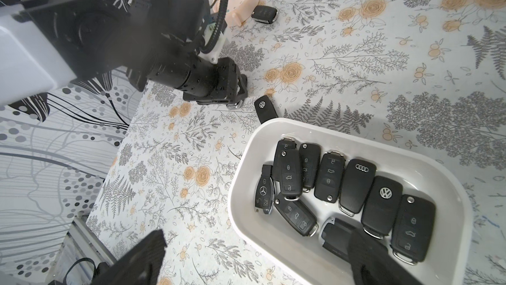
Q: The distance from the gripper fingertips to the shallow white rectangular storage box at (316, 267) is what? Round it.
A: around 20 cm
Q: Distance the end effector must still advance to draw level with the black car key at (414, 222)? Round it.
A: around 9 cm
Q: How far do I shift left or right to line up with the black car key at (414, 222)? Round it.
A: right: 18 cm
